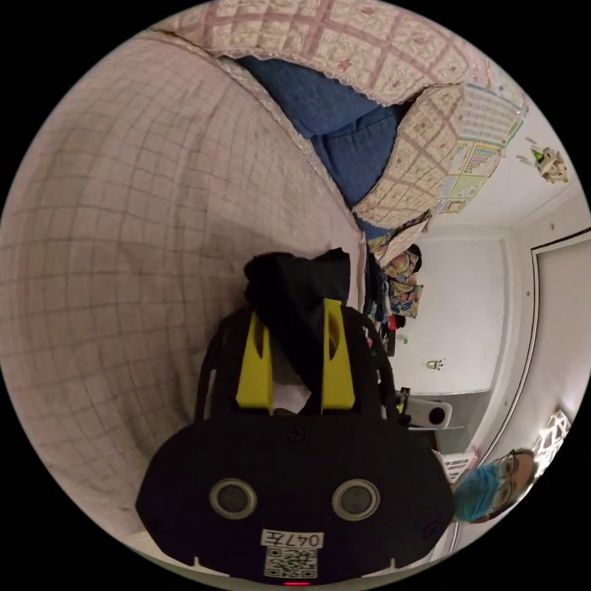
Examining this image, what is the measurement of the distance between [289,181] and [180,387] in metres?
0.405

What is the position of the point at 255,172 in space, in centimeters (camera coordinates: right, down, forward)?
(-6.7, -20.6, 23.0)

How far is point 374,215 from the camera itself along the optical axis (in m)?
0.939

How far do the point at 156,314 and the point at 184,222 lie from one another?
0.308 feet

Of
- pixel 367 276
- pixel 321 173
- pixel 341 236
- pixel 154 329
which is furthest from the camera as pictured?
pixel 367 276

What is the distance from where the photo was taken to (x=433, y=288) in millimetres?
2633

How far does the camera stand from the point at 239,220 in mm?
214

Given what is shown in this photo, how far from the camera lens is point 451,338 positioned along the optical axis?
2505mm

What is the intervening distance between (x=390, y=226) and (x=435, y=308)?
2457 millimetres

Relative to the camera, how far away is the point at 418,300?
266.4cm

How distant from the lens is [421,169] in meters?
0.597

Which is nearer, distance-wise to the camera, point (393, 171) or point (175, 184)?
point (175, 184)

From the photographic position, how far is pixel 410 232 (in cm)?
158.2

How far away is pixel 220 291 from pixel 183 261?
5.7 cm

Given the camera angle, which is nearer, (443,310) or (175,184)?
(175,184)

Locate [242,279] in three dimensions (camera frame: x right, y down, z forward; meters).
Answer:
(-0.073, -0.028, 0.225)

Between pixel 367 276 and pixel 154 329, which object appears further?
pixel 367 276

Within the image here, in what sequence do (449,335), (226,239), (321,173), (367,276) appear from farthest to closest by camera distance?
(449,335) > (367,276) > (321,173) > (226,239)

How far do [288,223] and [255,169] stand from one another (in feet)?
0.420

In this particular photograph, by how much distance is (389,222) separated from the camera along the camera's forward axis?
1.112 metres

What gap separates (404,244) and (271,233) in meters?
2.255

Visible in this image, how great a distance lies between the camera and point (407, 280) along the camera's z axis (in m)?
2.626

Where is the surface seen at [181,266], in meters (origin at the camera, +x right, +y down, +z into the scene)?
(-0.113, -0.034, 0.147)
